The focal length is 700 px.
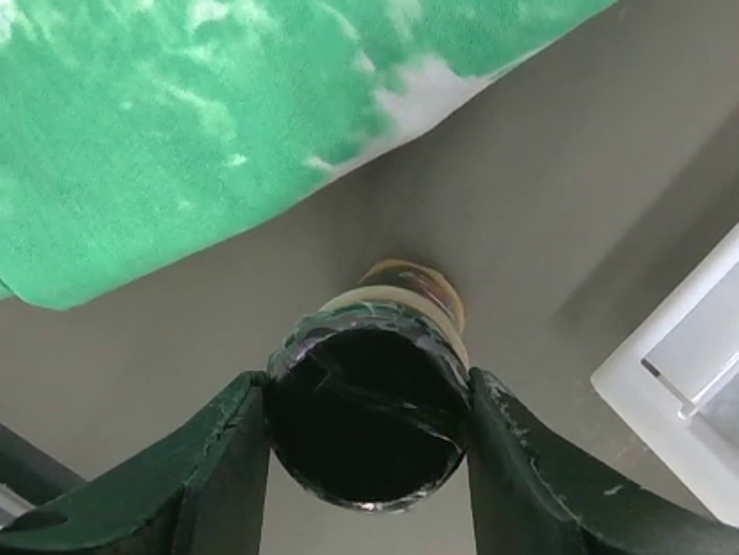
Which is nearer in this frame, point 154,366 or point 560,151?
point 560,151

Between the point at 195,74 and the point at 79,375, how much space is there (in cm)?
12.1

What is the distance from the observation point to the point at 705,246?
222mm

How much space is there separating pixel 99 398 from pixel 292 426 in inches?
5.78

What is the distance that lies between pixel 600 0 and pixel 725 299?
8.7 centimetres

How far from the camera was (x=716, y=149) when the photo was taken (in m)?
0.217

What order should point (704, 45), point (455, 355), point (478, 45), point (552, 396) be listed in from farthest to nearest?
point (552, 396) → point (704, 45) → point (478, 45) → point (455, 355)

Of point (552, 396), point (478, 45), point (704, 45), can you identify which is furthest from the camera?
point (552, 396)

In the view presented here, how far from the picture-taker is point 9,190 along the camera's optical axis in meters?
0.200

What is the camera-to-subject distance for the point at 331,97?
7.66 inches

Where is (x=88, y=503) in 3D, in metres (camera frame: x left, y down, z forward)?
(0.032, 0.026, 0.079)

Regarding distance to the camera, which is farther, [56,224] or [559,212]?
[559,212]

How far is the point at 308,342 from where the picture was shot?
0.132 meters

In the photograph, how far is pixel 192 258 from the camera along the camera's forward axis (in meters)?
0.240

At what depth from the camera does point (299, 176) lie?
201 mm

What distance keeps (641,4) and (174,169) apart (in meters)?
0.147

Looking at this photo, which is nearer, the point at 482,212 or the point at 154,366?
the point at 482,212

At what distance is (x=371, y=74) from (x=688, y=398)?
0.405 feet

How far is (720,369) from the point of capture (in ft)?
0.605

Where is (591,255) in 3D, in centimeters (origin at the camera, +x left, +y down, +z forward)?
(-7.2, -0.7, 22.6)

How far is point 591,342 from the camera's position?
23.2cm

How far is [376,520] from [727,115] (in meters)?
0.178

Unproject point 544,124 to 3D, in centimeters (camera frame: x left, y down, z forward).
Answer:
(-5.5, -4.8, 22.0)
